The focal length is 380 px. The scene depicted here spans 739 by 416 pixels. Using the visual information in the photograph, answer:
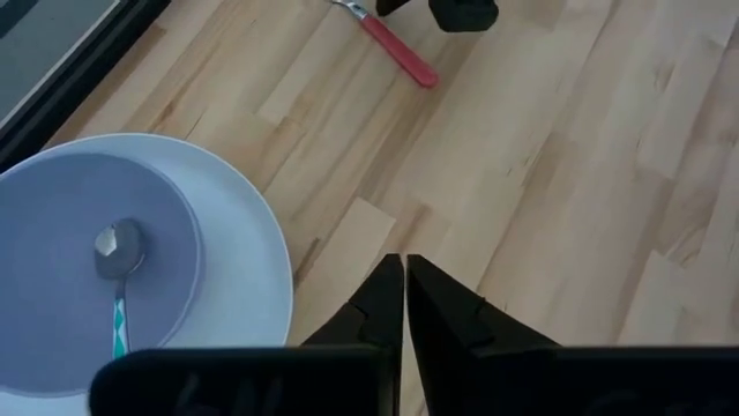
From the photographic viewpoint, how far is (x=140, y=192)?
264mm

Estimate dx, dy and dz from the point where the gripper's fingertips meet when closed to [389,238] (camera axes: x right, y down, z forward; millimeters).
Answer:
(6, 5, 226)

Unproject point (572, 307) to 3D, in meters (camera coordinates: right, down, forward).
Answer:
(0.184, 0.089, 0.342)

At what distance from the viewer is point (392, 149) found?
13.90 inches

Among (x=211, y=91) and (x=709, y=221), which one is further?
(x=709, y=221)

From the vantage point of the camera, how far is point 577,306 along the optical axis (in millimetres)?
343

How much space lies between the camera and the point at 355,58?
36.8cm

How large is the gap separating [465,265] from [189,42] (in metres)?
0.332

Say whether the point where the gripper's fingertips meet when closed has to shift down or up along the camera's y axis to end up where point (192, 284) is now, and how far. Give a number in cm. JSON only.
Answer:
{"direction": "down", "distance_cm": 2.7}

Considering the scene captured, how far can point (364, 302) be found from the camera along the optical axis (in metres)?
0.075

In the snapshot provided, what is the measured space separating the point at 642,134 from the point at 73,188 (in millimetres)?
513

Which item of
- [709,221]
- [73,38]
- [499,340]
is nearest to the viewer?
[499,340]

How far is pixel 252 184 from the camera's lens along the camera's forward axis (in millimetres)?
331

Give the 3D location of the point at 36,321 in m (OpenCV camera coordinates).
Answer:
(-0.224, 0.074, 0.247)

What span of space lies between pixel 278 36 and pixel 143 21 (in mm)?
123

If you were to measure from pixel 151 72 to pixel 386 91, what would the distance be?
218mm

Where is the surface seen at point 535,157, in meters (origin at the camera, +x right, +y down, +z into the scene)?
(0.161, -0.053, 0.369)

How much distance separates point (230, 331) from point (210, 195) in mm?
111

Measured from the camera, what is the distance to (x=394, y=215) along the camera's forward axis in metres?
0.340

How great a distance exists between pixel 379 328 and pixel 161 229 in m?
0.274

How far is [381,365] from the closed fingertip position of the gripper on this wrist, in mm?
75

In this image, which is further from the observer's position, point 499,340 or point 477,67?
point 477,67

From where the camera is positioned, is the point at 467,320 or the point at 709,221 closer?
the point at 467,320

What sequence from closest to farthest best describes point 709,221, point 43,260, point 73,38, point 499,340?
point 499,340 < point 43,260 < point 73,38 < point 709,221

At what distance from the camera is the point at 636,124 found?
0.391 m

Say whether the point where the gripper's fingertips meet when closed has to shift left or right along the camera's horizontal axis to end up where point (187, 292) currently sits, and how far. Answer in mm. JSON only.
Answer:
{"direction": "left", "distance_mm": 126}

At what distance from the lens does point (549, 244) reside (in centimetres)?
35.2
